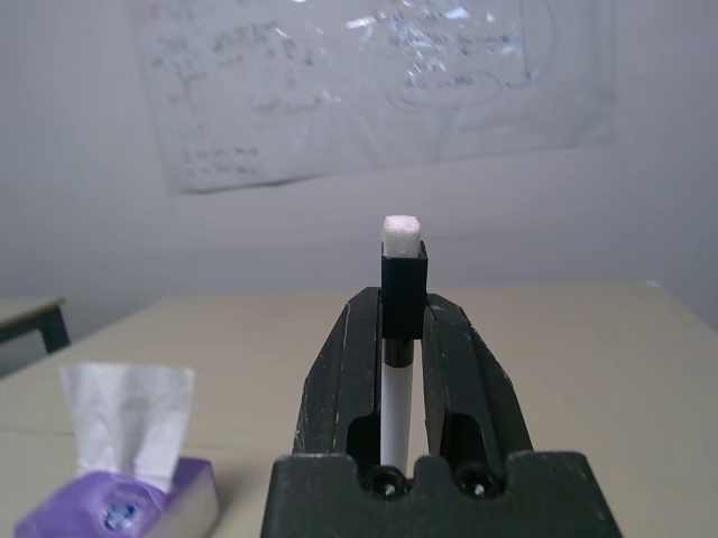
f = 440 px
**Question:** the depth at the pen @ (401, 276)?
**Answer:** 115mm

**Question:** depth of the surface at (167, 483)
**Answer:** 363mm

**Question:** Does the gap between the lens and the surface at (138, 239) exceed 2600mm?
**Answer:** no

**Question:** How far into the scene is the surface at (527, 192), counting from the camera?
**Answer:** 1218mm

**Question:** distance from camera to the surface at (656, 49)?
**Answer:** 1045mm

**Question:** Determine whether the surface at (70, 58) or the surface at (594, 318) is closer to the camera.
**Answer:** the surface at (594, 318)

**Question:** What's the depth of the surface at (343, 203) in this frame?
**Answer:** 1350mm

